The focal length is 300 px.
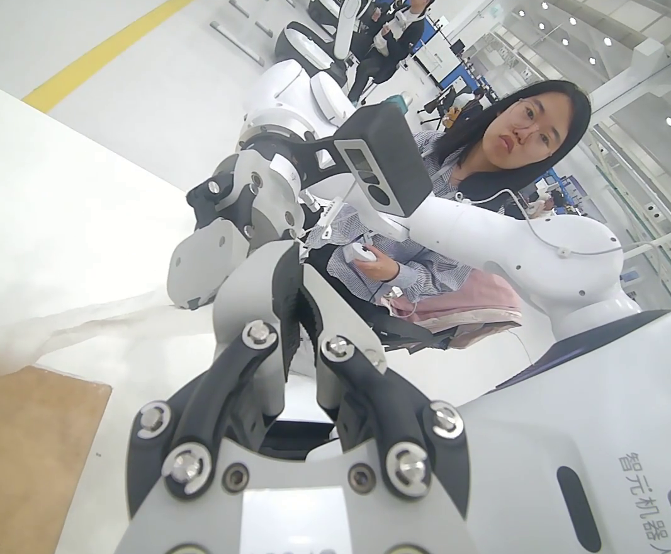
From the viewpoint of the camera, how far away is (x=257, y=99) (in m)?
0.26

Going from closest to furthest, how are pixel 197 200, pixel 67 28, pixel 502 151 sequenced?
pixel 197 200, pixel 502 151, pixel 67 28

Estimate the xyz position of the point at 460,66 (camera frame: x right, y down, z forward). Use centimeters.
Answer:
(220.5, -368.0, 522.1)

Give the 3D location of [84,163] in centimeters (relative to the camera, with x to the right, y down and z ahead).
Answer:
(-46.8, -21.1, 50.0)

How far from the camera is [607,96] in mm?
4358

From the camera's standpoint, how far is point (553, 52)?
17.432 feet

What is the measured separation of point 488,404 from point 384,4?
376.9 centimetres

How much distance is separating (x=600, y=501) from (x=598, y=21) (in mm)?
7523

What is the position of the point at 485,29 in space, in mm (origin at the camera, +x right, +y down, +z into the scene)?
(2981, -4855, 5756)

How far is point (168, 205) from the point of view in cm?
59.1

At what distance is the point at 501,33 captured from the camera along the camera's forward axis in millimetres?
5801

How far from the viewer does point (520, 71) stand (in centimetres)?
558.0

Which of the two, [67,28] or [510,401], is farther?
[67,28]

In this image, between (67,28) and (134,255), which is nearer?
(134,255)

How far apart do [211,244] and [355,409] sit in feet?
0.41

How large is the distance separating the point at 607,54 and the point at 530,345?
4.99 metres

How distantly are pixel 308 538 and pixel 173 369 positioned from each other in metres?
0.51

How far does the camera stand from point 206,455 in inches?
2.37

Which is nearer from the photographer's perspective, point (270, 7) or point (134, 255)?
point (134, 255)

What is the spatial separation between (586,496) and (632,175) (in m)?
6.48

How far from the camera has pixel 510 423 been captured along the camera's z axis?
1.122 feet

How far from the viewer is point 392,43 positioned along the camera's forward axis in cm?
290.8

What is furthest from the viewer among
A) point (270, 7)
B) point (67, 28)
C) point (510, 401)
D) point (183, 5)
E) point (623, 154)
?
point (623, 154)
